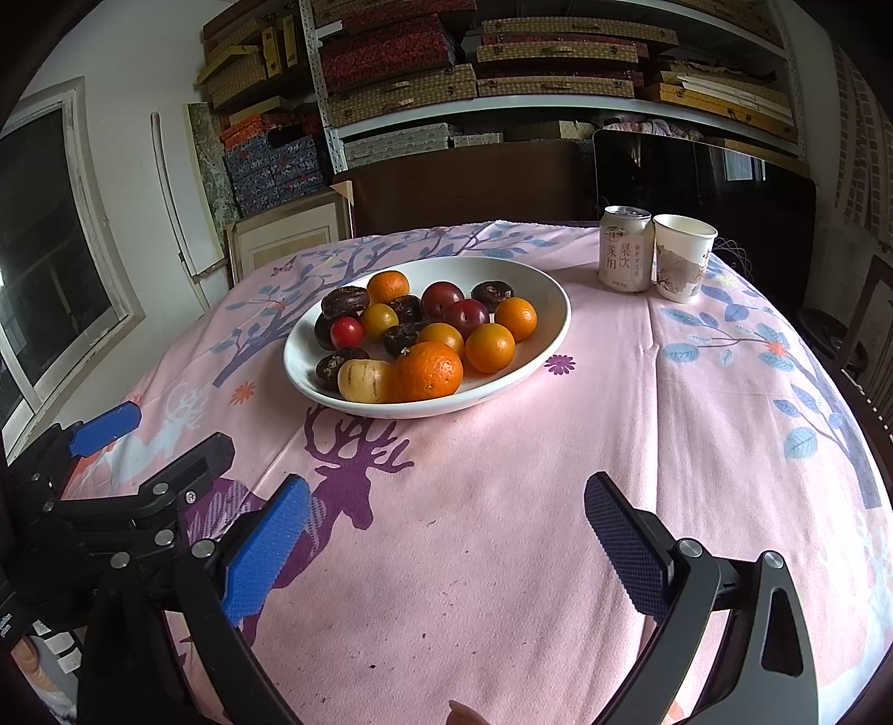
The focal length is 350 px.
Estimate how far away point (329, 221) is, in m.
1.135
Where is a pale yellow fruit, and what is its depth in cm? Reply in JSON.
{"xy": [366, 381], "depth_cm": 21.7}
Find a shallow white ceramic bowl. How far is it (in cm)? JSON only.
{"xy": [550, 295], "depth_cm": 30.2}
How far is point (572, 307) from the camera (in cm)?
33.1
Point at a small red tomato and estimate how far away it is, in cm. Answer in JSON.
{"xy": [346, 333], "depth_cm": 27.6}
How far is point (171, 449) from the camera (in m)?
0.255
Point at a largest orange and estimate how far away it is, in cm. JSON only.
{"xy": [428, 372], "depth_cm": 20.5}
